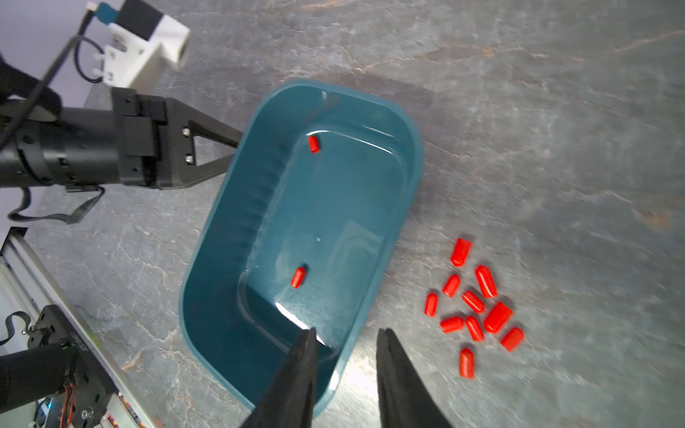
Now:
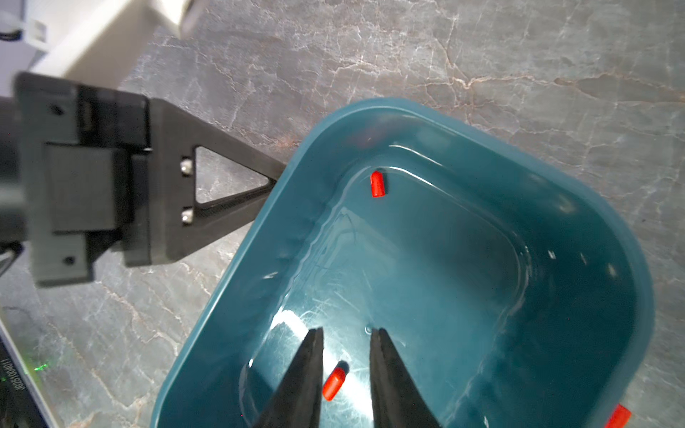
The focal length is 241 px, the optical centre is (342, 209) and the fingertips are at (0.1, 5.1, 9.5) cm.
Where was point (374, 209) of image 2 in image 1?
[313, 159]
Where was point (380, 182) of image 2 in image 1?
[315, 142]
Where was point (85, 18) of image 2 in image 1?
[131, 65]
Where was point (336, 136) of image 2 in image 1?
[273, 111]
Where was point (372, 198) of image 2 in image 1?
[311, 153]
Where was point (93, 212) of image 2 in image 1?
[142, 147]
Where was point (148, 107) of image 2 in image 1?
[164, 101]
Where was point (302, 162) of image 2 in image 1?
[254, 126]
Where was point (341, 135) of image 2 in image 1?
[276, 109]
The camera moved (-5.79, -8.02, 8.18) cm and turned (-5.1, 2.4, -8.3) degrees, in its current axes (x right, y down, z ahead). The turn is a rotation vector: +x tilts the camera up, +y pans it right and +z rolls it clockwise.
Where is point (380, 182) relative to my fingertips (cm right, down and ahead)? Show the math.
Match in image 1: (315, 142)
Lens distortion: small
With the camera's turn undone = (315, 142) rotated by (5.1, -2.4, 8.3) degrees = (316, 114)
Shift in y = 114 − 182 = -68 px
Pixels from centre = 114 − 209 = -95 px
Depth = (focal length × move down − pixels from centre × move ahead) ÷ shift = (241 × (-8.02) − (-95) × 8.18) ÷ (-68) = (-1932.82 − (-777.1)) ÷ (-68) = -1155.72 ÷ (-68) = 17.0 cm
Right of the camera = (x − centre x) × depth ÷ focal length = (380 − 342) × 17.0 ÷ 241 = 2.7 cm
Down from the camera = (y − centre y) × depth ÷ focal length = (182 − 209) × 17.0 ÷ 241 = -1.9 cm
Offset = (right, down, depth) − fingertips = (2.7, -1.9, 17.0) − (0.1, 5.1, 9.5) = (2.6, -7.0, 7.5) cm
Between the fingers? no
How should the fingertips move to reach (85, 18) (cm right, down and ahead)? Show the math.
Match in image 1: (131, 65)
Lens distortion: small, but non-square pixels can throw off triangulation
Estimated depth ≈ 9.1 cm
Right of the camera ≈ -9.8 cm
Down from the camera ≈ -6.8 cm
Offset = (right, down, depth) − fingertips = (-9.8, -6.8, 9.1) − (0.1, 5.1, 9.5) = (-9.9, -11.9, -0.4) cm
Between the fingers? no
